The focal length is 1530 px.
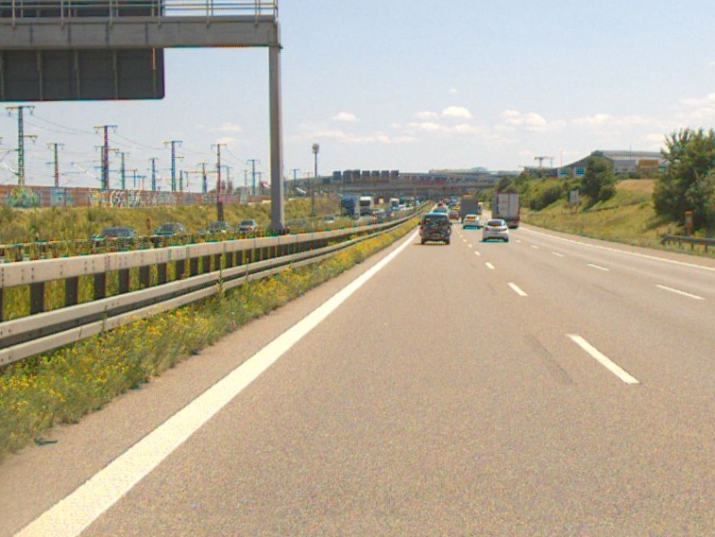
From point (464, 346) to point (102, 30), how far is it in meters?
31.0

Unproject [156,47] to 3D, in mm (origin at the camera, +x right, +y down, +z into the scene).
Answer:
(-6251, -6559, 47892)

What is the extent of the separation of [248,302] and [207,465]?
49.1 feet

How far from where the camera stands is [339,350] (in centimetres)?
1874

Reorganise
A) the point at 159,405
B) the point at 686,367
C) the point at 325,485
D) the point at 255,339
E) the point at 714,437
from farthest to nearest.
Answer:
the point at 255,339
the point at 686,367
the point at 159,405
the point at 714,437
the point at 325,485

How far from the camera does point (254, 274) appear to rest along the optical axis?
28.0m

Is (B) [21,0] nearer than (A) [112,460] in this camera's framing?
No

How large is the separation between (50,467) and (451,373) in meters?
6.75

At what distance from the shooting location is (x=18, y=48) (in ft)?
158

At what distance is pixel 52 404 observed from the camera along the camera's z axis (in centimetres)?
1152

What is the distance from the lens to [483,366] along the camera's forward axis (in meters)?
16.8

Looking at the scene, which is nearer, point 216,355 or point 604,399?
point 604,399

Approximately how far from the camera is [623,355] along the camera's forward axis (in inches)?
721

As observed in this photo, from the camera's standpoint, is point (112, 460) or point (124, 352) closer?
point (112, 460)

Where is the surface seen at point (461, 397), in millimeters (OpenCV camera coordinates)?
(937, 1110, 13799)

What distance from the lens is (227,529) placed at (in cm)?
779

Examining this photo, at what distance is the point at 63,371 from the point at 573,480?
5125 millimetres

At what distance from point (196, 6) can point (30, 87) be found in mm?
6175

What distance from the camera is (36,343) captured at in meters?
12.7

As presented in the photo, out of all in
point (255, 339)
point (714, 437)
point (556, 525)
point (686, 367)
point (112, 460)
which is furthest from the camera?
point (255, 339)

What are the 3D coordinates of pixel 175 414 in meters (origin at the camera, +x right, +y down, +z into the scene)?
(-1.46, 1.11, 12.41)

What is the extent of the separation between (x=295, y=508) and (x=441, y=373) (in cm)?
759

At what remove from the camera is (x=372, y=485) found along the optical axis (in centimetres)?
911
